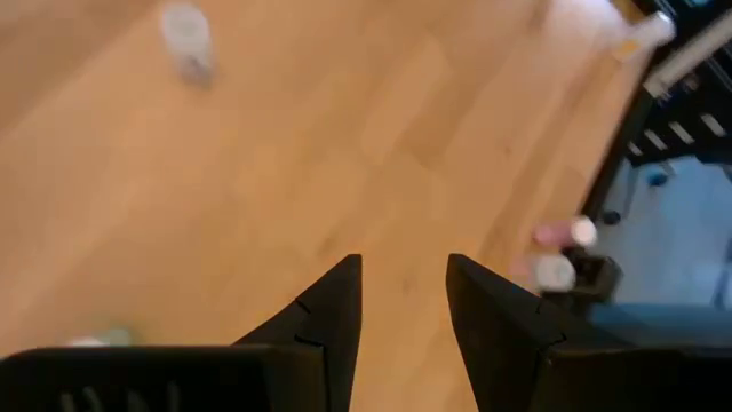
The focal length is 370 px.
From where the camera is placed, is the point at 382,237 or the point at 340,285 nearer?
the point at 340,285

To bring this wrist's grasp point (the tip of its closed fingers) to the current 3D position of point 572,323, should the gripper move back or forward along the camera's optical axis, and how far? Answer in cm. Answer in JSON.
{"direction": "back", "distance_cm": 4.6}

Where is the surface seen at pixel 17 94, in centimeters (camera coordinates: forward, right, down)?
(26.7, -25.6, -8.4)

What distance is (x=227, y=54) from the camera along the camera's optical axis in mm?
323

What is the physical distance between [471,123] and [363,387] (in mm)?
291

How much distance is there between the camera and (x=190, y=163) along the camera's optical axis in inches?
11.90

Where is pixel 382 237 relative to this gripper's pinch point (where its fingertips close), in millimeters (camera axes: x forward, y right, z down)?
(244, 3, 7)

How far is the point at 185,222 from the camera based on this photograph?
29.6 centimetres

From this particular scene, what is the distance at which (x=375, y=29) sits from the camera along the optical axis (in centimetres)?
37.8

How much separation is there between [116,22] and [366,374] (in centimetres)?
36.3

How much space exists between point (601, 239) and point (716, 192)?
920 mm

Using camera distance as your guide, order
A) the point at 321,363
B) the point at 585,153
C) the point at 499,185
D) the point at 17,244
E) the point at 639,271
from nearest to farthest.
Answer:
the point at 321,363 < the point at 17,244 < the point at 499,185 < the point at 585,153 < the point at 639,271

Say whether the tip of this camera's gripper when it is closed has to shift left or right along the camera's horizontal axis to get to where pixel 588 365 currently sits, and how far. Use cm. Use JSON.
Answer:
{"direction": "right", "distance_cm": 1.7}

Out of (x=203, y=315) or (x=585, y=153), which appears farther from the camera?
(x=585, y=153)

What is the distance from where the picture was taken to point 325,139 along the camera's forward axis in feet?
1.13

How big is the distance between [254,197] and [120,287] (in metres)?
0.12

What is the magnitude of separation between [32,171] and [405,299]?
1.028 feet

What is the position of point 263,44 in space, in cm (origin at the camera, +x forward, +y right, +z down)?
(33.6, -9.6, -15.1)

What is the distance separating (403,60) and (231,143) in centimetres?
19.6

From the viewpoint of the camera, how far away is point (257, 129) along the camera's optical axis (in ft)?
1.06

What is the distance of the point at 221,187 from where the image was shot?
1.012 feet

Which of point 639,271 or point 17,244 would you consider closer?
point 17,244

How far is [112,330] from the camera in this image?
269mm

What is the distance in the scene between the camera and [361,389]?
1.077 ft

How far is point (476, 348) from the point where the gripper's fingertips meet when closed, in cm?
3.4

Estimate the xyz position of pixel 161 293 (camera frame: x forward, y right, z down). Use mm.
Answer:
(284, -160, 65)

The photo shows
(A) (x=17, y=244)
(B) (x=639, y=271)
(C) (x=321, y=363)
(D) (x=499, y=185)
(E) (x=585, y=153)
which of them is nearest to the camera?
(C) (x=321, y=363)
